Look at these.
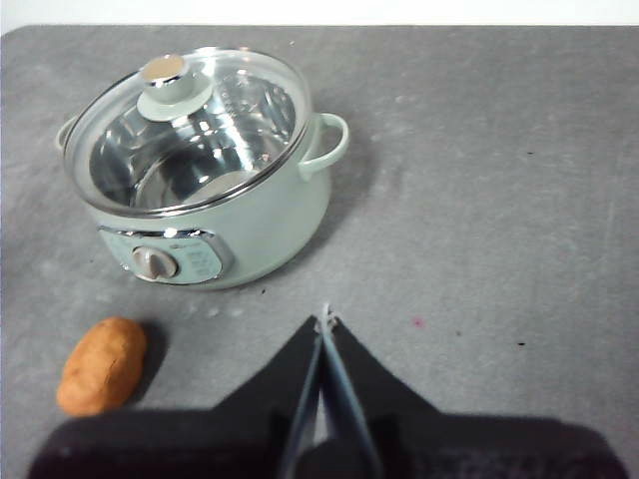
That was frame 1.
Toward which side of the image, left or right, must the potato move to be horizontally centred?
right
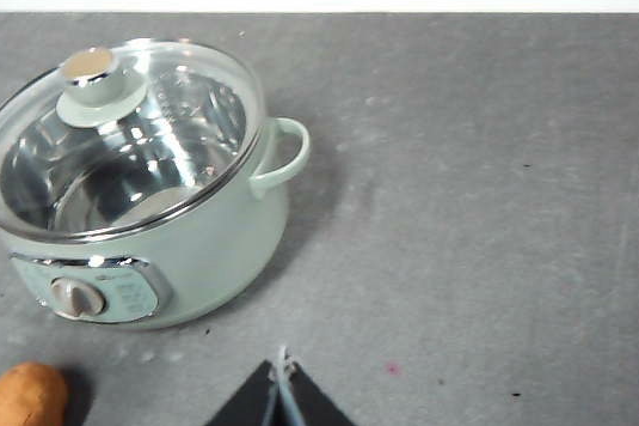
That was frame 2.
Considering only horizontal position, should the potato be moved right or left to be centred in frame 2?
right
